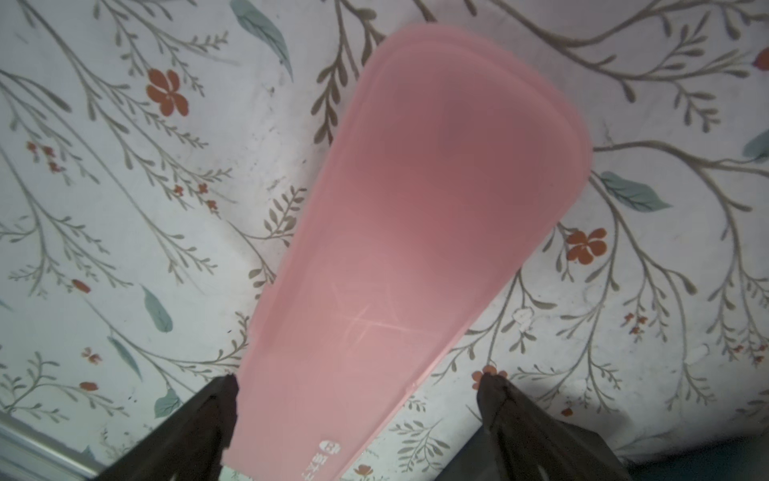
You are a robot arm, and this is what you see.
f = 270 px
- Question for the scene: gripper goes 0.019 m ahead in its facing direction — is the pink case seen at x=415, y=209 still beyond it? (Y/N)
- Y.
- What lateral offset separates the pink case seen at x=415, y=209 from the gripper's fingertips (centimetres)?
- 1.8 cm right, more or less.
